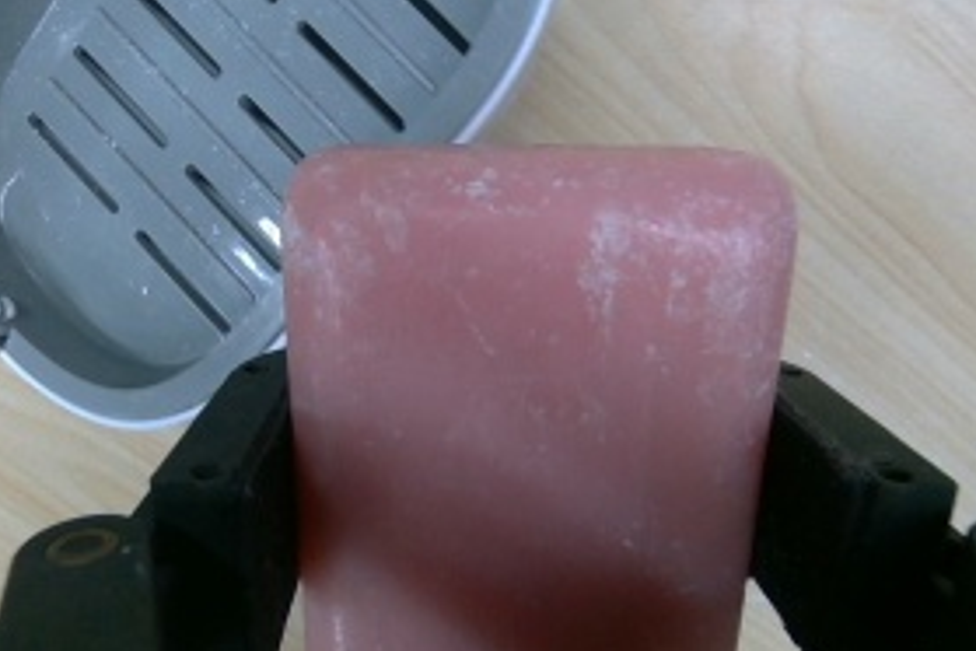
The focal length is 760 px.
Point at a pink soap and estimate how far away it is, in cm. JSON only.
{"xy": [536, 292], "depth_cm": 7.2}
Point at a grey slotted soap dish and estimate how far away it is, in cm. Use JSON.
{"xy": [138, 68], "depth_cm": 13.8}
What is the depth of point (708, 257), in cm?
7.0
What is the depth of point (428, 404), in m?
0.076
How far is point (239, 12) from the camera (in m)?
0.133
